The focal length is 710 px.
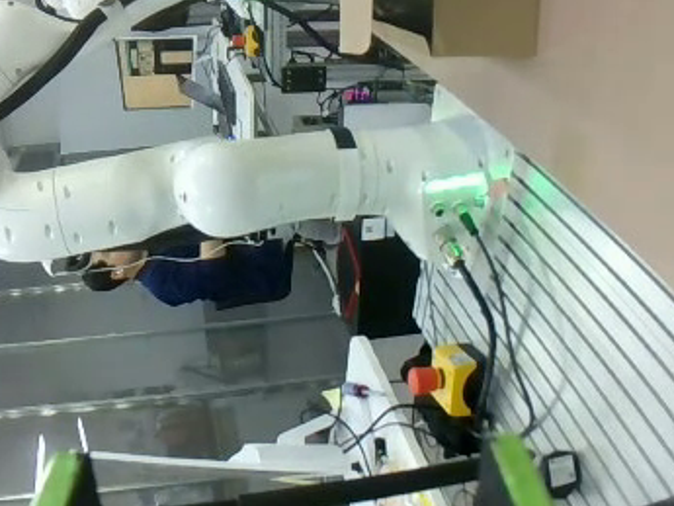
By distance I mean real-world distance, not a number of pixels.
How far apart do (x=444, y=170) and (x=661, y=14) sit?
0.50 m

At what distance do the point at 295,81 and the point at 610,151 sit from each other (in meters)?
2.07

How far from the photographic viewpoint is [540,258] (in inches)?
30.92

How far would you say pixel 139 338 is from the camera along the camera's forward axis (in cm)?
402.9

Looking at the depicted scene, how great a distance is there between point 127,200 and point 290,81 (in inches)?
68.23

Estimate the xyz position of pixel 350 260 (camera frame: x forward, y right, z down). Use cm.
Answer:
(238.1, 4.7, 2.6)

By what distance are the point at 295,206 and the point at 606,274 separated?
1.184ft

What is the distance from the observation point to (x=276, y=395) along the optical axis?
3905 mm

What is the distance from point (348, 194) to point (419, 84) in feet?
6.06

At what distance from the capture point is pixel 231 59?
106.13 inches

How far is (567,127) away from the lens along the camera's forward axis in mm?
475

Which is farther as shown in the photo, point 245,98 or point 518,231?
point 245,98

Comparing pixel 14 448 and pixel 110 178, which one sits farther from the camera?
pixel 14 448

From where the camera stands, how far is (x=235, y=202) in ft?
2.55

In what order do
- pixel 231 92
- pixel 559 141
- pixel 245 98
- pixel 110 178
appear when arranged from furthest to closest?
pixel 231 92 → pixel 245 98 → pixel 110 178 → pixel 559 141

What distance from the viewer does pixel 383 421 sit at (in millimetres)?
1026

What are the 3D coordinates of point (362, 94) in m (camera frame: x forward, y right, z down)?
(2.607, 0.102, -0.595)

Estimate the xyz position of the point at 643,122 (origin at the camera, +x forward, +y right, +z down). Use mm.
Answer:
(394, 186, -79)

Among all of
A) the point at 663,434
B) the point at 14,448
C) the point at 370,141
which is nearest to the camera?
the point at 663,434

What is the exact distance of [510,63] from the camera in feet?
1.77

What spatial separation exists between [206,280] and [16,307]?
73.03 inches

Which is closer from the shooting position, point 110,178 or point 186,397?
point 110,178

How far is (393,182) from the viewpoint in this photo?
855mm
